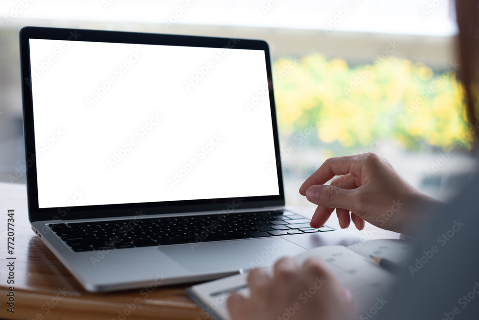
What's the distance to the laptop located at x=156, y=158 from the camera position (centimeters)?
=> 64 centimeters
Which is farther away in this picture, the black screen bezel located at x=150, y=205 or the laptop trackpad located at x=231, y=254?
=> the black screen bezel
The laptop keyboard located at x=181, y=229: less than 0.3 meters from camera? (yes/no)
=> no
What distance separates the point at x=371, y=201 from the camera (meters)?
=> 0.60 meters
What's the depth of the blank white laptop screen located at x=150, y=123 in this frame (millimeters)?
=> 639 millimeters
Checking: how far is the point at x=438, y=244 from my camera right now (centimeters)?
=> 37 centimeters
